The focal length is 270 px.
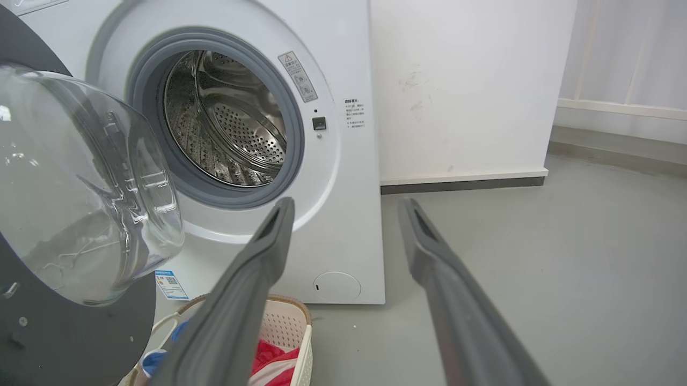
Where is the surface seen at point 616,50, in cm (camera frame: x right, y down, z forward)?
(124.0, -62.7, 111.5)

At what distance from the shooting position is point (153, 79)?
1.593ft

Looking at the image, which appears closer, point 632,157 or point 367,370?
point 367,370

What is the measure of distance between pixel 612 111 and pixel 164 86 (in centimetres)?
181.0

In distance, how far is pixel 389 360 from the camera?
22.35 inches

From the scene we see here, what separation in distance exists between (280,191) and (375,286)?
0.314 m

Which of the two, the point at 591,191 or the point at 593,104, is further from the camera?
the point at 593,104

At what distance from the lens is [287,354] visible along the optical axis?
0.550m

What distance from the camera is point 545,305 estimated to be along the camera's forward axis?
0.626 meters

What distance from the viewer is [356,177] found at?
0.487 m

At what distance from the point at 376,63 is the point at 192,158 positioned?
26.82 inches

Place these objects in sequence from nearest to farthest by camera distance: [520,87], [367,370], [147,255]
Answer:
[147,255], [367,370], [520,87]

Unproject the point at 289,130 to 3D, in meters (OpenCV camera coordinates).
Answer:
(-0.092, -0.108, 0.475)

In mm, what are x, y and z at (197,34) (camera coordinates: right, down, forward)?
(-229, -249, 416)

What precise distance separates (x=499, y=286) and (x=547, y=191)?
1.927 ft

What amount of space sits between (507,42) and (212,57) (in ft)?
3.087

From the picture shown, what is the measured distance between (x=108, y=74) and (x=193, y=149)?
0.233 m

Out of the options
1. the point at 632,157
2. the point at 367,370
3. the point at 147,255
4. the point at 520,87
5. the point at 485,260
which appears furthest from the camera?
the point at 632,157

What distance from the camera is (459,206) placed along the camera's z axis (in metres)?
1.039

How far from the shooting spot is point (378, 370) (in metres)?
0.551

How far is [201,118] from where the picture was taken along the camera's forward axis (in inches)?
32.42

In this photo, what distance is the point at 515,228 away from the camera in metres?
0.885
